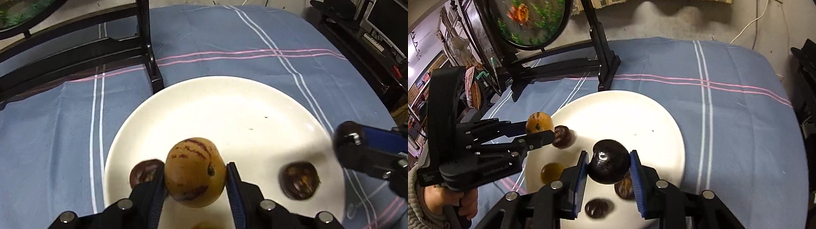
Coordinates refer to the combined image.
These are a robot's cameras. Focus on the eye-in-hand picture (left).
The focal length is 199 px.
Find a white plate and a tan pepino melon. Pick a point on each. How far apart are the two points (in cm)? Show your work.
White plate: at (228, 95), depth ≈ 25.2 cm
Tan pepino melon: at (195, 172), depth ≈ 9.9 cm
Gap in the image plane ≈ 7.0 cm
Depth gap = 25.2 - 9.9 = 15.3 cm
Straight-line distance = sqrt(gap in the image plane^2 + depth gap^2) = sqrt(7.0^2 + 15.3^2) = 16.8 cm
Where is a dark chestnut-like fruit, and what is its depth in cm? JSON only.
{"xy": [299, 180], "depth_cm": 17.6}
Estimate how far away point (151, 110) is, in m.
0.220
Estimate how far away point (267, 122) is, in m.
0.248
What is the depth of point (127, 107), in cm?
25.7
